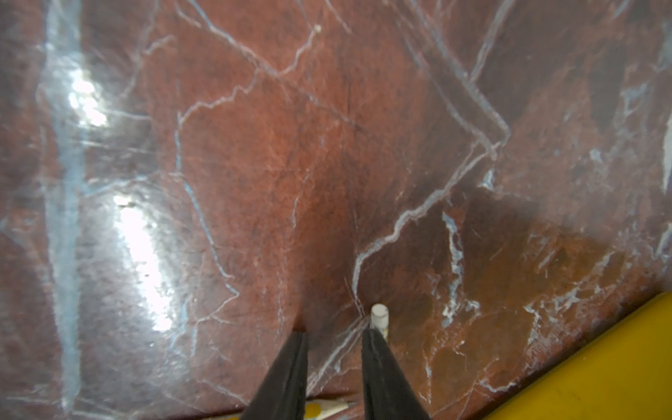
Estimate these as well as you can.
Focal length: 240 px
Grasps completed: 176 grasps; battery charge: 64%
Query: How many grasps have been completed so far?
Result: 176 grasps
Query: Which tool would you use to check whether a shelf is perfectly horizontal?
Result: A spirit level
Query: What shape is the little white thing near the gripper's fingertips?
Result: It looks like a small, short cylinder.
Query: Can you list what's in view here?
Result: Dark gripper fingers, a small white piece, a yellow pointed item, and a large yellow edge in the corner
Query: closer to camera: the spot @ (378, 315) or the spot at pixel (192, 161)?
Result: The closer one is the spot at pixel (192, 161).
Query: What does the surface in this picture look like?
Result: It is a shiny reddish-brown, stone-like surface with pale veins running through it.
